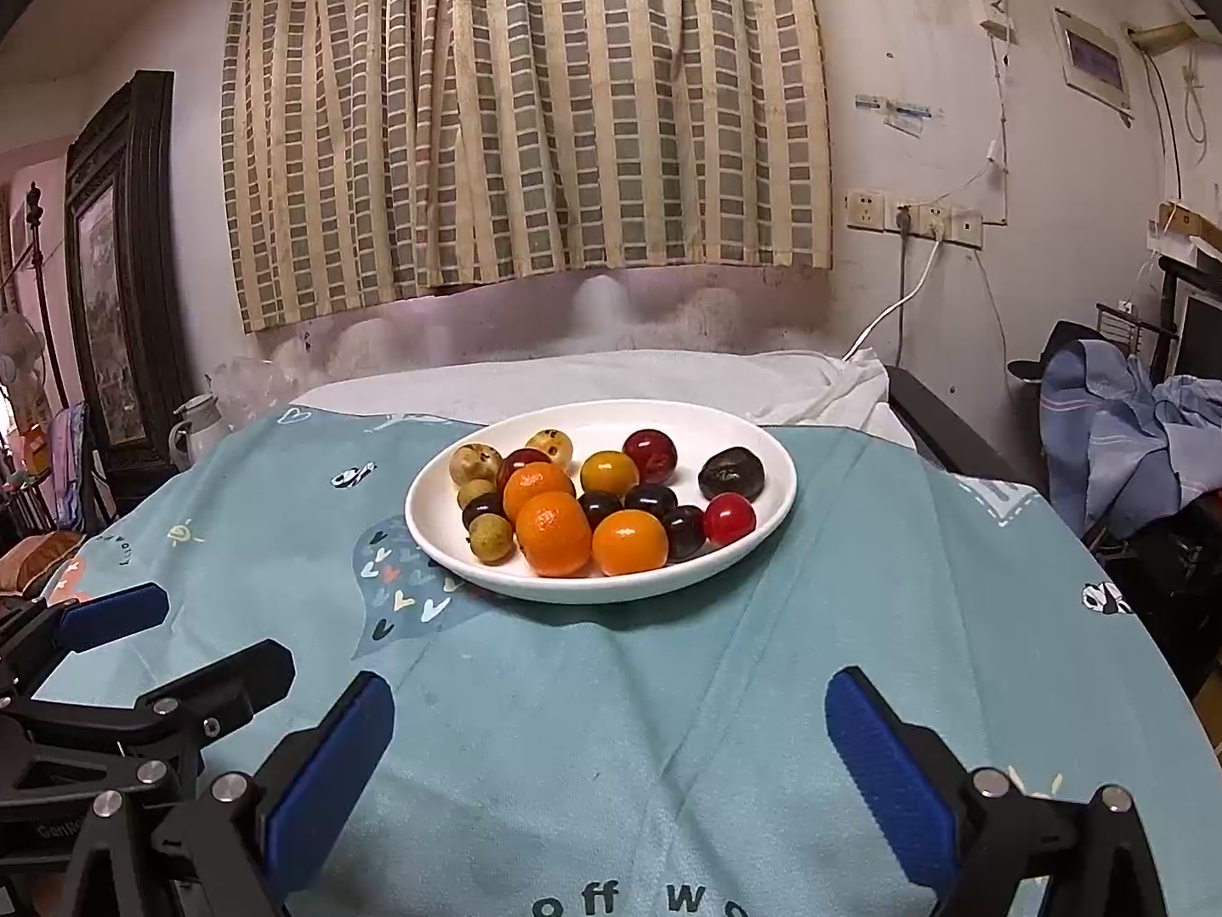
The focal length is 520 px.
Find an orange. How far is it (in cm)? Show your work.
Location: (551, 525)
Edge pixels: (521, 547), (587, 521)
Span in the image = sqrt((587 - 521)^2 + (547 - 521)^2) = 71 px
Actual span ≈ 3.7 cm
Distance = focal length * actual span / span in the image = 520 * 3.7 / 71 = 27.1 cm
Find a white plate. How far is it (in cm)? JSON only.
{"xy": [599, 424], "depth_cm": 44.2}
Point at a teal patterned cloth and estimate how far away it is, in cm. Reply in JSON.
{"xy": [608, 805], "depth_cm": 17.5}
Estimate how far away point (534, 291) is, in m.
1.083
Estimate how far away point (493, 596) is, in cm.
28.3
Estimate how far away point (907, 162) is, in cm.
79.2
